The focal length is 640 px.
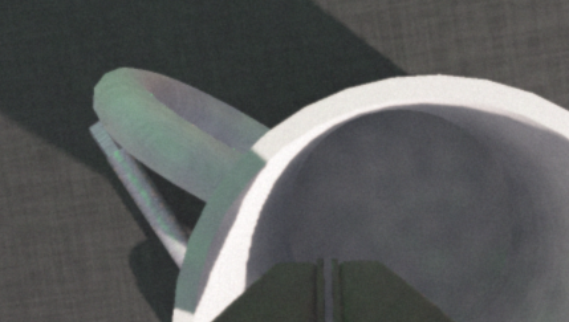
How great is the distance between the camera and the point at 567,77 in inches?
7.00

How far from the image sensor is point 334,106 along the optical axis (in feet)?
0.28

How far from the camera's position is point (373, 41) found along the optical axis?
18.5cm

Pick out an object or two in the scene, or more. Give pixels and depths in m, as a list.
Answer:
- mug [448, 224]: 0.181 m

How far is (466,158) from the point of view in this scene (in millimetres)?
179

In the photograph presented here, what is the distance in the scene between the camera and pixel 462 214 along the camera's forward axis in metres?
0.18

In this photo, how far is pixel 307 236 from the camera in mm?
187
